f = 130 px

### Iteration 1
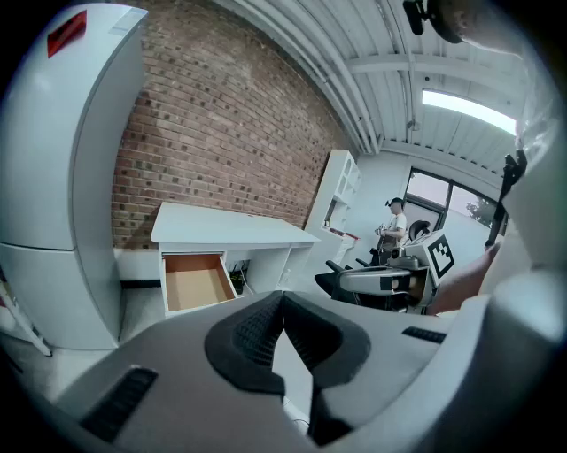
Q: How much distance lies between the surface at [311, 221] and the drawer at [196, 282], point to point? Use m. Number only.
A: 1.70
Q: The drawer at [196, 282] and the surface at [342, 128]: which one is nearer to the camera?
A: drawer at [196, 282]
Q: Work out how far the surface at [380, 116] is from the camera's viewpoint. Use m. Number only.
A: 1.66
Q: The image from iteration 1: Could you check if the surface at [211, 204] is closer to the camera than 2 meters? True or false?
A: true
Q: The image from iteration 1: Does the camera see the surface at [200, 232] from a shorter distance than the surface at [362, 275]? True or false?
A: false

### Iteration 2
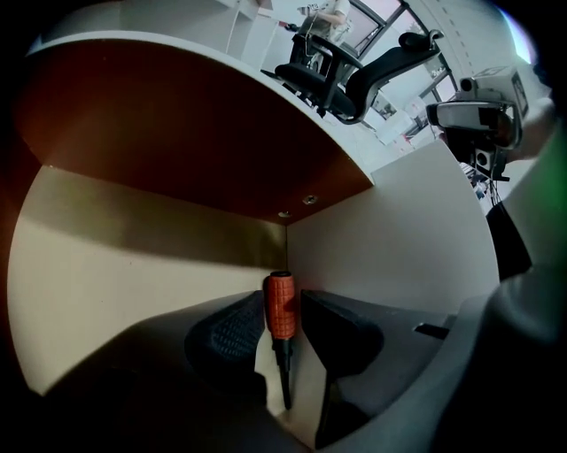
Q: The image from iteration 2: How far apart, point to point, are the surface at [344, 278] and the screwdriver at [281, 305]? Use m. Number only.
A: 0.06
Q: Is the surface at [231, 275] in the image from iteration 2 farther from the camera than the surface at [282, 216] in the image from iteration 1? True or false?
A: false

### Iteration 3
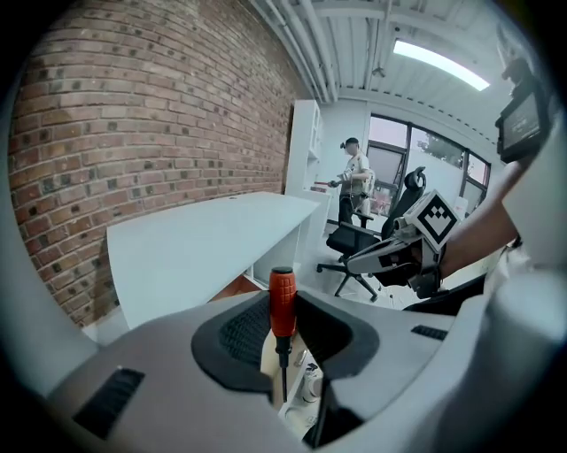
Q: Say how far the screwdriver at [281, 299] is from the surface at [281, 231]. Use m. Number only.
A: 0.39
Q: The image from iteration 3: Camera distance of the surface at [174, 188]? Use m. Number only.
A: 0.59
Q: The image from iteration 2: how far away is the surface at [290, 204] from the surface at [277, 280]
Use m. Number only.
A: 0.06
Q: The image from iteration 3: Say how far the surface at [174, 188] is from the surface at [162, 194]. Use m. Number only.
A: 0.08
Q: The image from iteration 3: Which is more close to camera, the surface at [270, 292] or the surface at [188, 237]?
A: surface at [270, 292]
